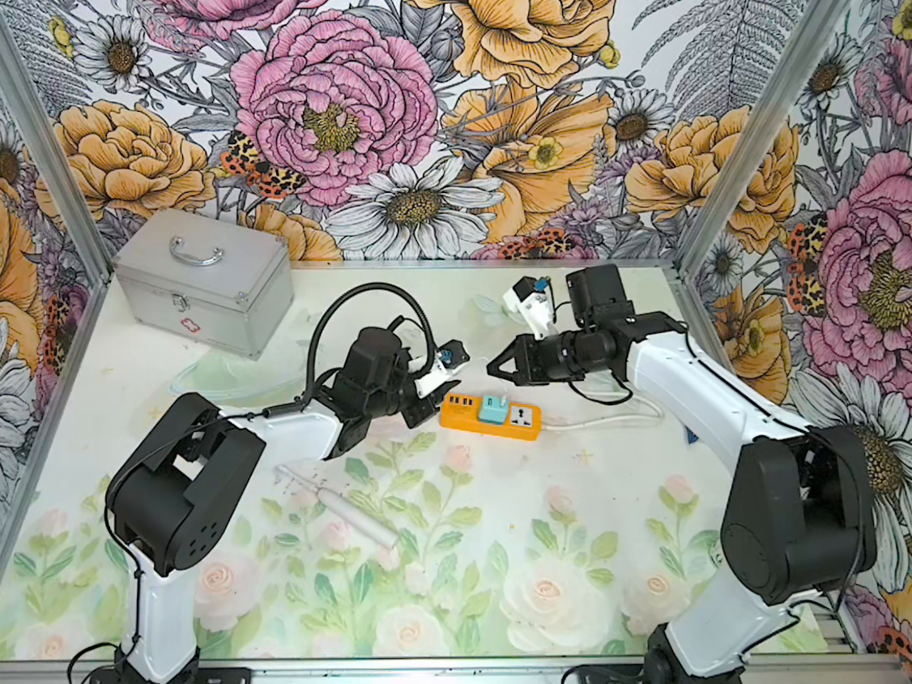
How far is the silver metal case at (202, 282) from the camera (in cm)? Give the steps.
Opposite edges: (192, 340), (212, 224)
True size ~ 20.6 cm
Size in pixels = sqrt((212 - 192)**2 + (340 - 224)**2) = 118 px
Focal length ~ 620 px
Distance = focal length * true size / size in pixels = 620 * 20.6 / 118 = 108.2 cm
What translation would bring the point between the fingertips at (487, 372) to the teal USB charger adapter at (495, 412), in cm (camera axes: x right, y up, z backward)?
2.1, -6.5, -5.2
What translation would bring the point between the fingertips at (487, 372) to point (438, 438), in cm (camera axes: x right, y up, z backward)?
-6.1, -11.4, -9.7
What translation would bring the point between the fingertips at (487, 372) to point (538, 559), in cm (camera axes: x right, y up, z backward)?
6.6, -26.3, 2.4
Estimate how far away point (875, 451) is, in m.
0.823
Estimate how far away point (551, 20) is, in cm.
90.3
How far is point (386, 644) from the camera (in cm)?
80.0
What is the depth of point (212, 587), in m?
0.848
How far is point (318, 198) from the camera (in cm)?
115.5
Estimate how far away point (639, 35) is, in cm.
91.9
